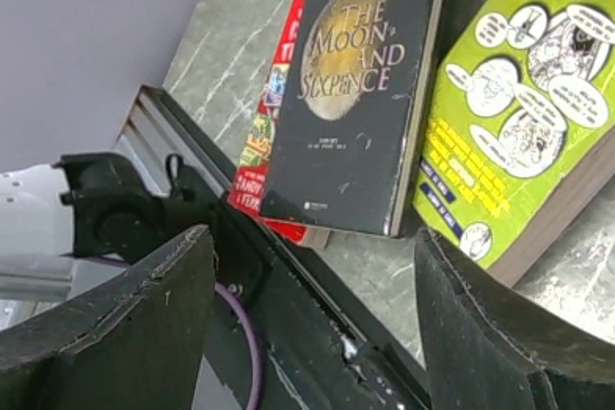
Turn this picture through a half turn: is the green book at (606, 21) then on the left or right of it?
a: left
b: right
a
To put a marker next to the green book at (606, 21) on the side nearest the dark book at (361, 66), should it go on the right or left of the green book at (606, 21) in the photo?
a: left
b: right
a
